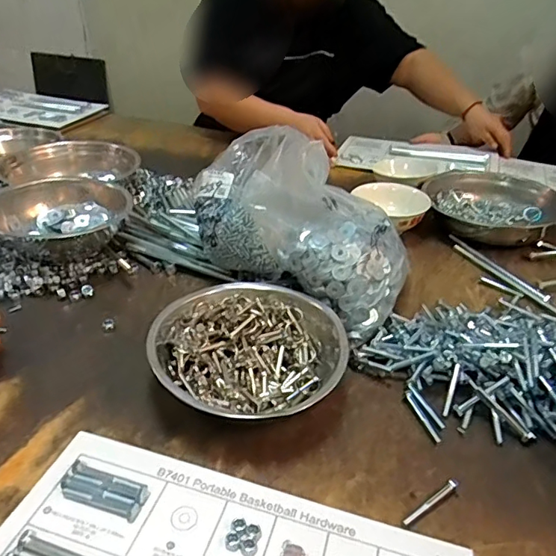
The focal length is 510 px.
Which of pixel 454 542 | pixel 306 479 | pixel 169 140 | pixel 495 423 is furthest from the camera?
pixel 169 140

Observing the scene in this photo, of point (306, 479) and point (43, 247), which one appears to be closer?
point (306, 479)

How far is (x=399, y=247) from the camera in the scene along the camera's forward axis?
2.309 ft

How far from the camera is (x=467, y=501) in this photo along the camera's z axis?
1.583ft

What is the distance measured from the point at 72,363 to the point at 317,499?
341 mm

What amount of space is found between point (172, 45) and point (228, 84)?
3.857 feet

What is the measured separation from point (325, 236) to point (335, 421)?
235 mm

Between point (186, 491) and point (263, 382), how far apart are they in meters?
0.15

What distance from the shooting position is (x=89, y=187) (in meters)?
0.82

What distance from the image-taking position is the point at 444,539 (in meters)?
0.44

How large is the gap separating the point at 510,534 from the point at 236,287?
1.298 feet

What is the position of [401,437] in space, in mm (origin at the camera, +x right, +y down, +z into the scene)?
(131, 169, 543)

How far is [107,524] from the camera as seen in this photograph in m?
0.43

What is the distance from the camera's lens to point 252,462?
0.50 meters

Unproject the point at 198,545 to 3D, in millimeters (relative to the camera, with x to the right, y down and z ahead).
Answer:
(-66, 221, 424)

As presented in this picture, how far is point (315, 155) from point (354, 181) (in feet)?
1.24

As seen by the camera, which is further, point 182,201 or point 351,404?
point 182,201

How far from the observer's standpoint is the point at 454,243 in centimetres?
93.9

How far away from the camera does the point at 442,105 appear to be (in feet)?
4.52

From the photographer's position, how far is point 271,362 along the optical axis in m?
0.60

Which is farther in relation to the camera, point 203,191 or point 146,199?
point 146,199

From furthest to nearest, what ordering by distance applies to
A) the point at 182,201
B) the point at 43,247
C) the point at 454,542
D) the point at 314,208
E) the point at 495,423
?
the point at 182,201, the point at 43,247, the point at 314,208, the point at 495,423, the point at 454,542

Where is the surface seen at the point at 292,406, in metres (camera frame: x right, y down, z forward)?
(0.015, 0.134, 0.535)
